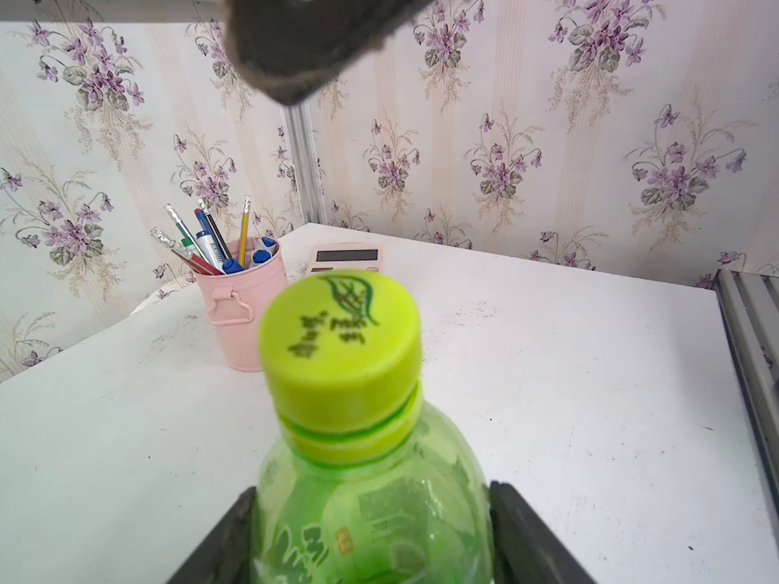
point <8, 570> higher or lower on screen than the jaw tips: lower
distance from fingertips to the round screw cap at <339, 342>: 5.5 centimeters
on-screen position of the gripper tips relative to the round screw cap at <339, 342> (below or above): below
